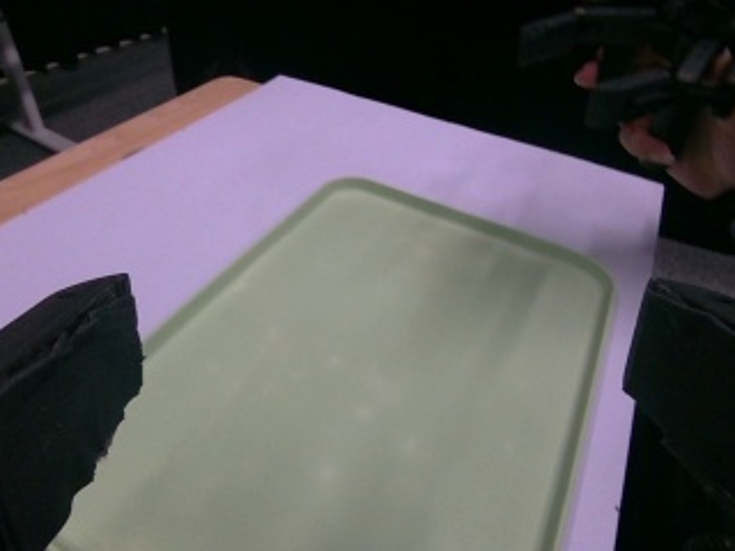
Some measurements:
<question>Depth of the spot at (x=701, y=444) from the viewer? (Unit: millimeters)</question>
<answer>76</answer>
<question>Which sits in front relative to the camera, the spot at (x=389, y=301) or the spot at (x=584, y=418)?</question>
<answer>spot at (x=584, y=418)</answer>
<question>Can you tell how far the spot at (x=106, y=30) is from the camera? (Unit: millimeters)</question>
<answer>2180</answer>
<question>Does the camera see the spot at (x=517, y=451) at a greater distance than the spot at (x=173, y=132)?</question>
<answer>no</answer>
<question>What's the range from the camera to the spot at (x=200, y=439)? (Unit: millimeters)</question>
<answer>284</answer>
<question>Measure how far the spot at (x=200, y=439) and the spot at (x=701, y=444) are from each other. (Unit: millimeters)</question>
<answer>263</answer>
<question>need distance the spot at (x=106, y=30) to the spot at (x=517, y=451)
(Unit: millimeters)</question>
<answer>2577</answer>
